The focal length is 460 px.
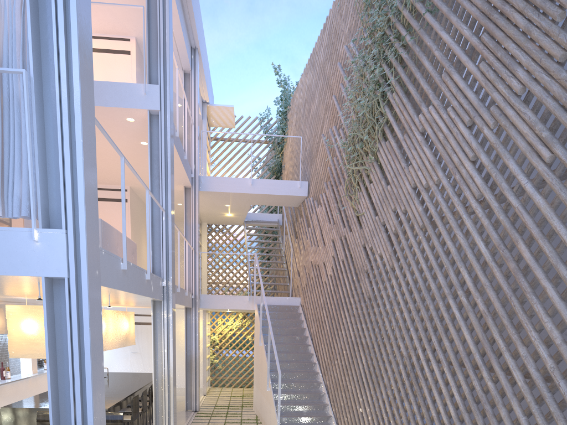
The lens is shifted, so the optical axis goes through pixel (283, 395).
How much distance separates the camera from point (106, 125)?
3523 mm

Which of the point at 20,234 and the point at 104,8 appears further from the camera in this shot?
the point at 104,8

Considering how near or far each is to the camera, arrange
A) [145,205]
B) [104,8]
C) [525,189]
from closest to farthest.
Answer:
[525,189] → [104,8] → [145,205]

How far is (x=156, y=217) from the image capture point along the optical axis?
3.43 meters

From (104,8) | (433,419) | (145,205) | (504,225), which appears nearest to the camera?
(504,225)

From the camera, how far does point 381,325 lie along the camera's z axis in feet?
10.3

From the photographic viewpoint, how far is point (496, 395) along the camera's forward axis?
194cm

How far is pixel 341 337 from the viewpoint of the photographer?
4.01 metres

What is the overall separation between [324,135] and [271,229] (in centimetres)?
235

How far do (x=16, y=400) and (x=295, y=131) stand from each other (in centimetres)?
482

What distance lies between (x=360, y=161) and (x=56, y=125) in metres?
2.22

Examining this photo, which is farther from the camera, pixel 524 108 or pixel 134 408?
pixel 134 408

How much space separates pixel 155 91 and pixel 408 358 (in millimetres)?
2592

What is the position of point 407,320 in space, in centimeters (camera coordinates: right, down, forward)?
(74, -45, 274)

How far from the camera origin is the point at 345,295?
3.88 meters

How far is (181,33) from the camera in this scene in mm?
4261

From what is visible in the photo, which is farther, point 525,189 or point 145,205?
point 145,205

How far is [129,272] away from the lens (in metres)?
2.47

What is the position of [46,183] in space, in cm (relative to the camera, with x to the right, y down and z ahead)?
(-85, -76, 163)

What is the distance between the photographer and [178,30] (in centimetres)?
421

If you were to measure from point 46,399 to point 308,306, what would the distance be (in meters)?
2.87

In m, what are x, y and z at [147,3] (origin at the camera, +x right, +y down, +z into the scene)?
(-0.94, -2.71, 3.15)

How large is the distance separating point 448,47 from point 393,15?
2.65 ft
